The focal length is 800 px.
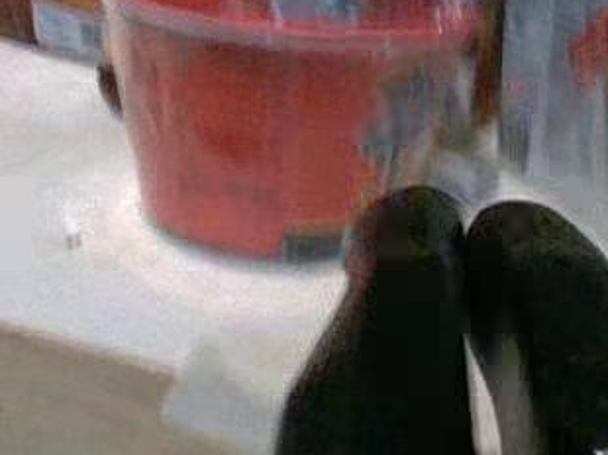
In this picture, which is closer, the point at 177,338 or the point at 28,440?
the point at 28,440

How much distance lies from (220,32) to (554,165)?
15.9 centimetres

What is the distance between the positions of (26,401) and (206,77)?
100mm

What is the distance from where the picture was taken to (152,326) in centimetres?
23.8

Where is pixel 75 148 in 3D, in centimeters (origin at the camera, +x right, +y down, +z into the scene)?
(-9.5, -3.4, 34.7)

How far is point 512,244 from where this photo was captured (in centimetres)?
8.8

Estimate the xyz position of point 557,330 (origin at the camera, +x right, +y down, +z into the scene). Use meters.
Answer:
(0.023, 0.009, 0.070)

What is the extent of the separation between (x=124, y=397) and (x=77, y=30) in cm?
28.0

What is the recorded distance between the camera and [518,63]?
1.078ft

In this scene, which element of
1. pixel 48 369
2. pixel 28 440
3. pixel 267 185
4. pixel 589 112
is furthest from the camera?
pixel 589 112

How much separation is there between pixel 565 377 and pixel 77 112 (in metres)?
0.347

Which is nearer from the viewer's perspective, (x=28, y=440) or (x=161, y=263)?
(x=28, y=440)

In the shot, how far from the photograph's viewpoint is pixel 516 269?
0.269ft

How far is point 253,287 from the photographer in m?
0.259

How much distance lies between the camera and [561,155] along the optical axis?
0.309m

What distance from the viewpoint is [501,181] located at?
346 millimetres

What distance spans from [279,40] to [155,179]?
0.075m

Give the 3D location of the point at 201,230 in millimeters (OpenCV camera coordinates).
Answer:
(-33, 1, 269)

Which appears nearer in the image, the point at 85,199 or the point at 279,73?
the point at 279,73

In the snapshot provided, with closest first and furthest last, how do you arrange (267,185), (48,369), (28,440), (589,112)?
1. (28,440)
2. (48,369)
3. (267,185)
4. (589,112)

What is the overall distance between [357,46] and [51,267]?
0.393ft

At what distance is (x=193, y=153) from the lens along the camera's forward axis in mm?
256

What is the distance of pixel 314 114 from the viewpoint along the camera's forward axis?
0.238 meters
